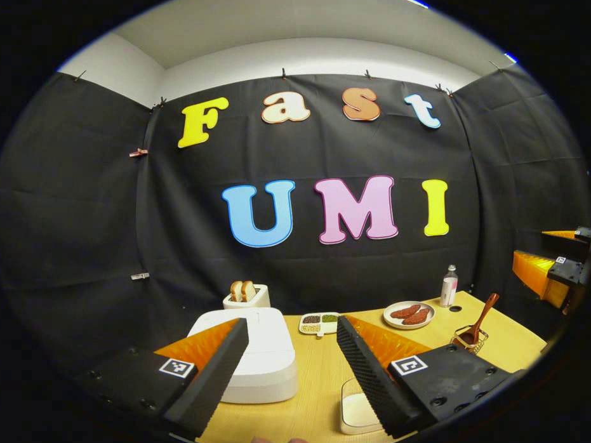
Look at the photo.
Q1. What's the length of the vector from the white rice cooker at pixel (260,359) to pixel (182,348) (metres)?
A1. 0.29 m

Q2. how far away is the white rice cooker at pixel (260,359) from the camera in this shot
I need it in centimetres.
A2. 28 cm

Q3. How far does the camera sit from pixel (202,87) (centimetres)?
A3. 95 cm

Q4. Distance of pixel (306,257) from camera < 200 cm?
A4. Yes

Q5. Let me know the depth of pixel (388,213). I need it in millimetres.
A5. 814 mm

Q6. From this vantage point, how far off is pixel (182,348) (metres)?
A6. 0.07 m

